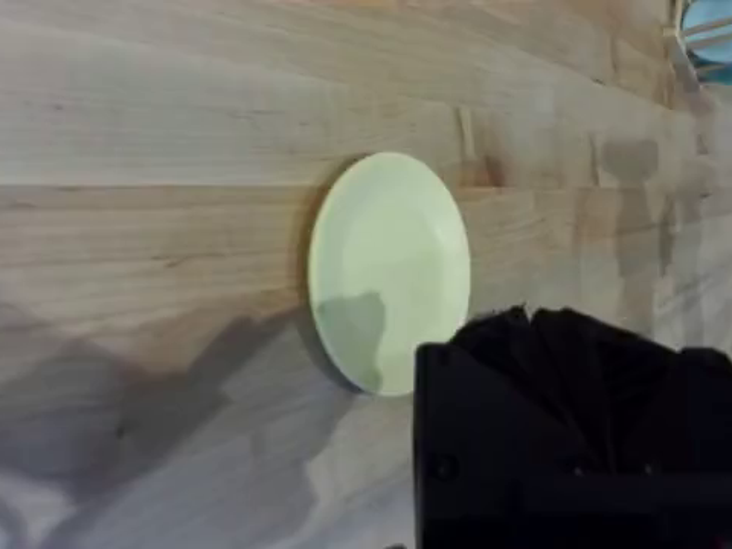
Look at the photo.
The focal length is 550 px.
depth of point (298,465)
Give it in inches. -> ~9.0 inches.
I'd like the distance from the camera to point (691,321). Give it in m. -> ~0.718 meters.
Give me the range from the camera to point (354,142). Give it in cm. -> ~25.4 centimeters.
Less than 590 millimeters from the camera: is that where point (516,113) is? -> Yes.
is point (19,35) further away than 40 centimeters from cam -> No.
